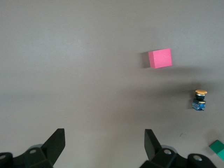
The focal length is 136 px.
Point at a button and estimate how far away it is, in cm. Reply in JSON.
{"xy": [199, 100], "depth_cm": 52.4}
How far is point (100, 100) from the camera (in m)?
0.55
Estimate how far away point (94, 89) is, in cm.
54.0
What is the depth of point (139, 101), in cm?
55.3
